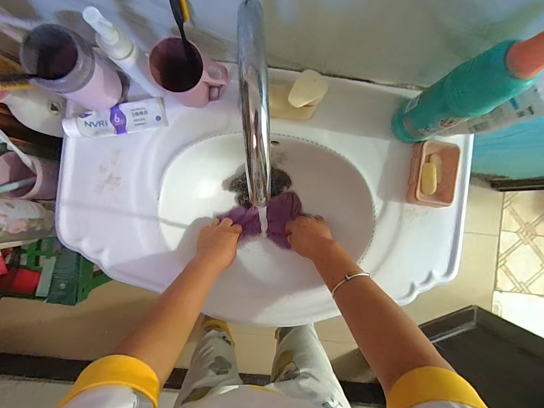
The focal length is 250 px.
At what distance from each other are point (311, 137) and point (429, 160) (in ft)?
0.77

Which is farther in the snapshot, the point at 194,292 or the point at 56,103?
the point at 56,103

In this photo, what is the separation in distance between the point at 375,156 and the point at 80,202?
562 millimetres

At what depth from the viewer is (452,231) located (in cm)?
47.7

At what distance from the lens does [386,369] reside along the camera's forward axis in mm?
315

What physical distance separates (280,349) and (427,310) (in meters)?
1.13

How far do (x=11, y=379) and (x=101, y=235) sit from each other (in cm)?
117.0

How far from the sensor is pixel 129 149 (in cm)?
45.9

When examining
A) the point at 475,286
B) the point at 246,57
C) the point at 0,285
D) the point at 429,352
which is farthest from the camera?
the point at 475,286

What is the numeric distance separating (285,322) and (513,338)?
1.13 meters

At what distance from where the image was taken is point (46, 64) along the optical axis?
36.4 centimetres

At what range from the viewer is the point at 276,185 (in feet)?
1.99

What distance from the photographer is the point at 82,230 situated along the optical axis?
457 millimetres

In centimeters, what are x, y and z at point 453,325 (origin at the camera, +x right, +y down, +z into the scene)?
(81.4, 54.4, 111.0)

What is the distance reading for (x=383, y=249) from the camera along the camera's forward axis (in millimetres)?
480

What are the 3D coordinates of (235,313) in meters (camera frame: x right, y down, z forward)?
(-0.072, 0.213, 0.481)

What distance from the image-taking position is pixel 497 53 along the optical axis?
0.28 meters

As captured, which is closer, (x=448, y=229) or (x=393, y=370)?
(x=393, y=370)

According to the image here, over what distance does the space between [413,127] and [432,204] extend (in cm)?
15.3

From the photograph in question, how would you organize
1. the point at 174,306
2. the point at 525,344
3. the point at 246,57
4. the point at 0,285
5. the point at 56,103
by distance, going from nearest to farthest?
the point at 246,57 → the point at 174,306 → the point at 56,103 → the point at 0,285 → the point at 525,344

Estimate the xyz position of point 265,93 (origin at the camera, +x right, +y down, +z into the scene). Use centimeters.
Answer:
(-0.5, -8.2, 18.3)

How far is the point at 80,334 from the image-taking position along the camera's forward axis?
4.816 feet

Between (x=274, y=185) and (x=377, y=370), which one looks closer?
(x=377, y=370)
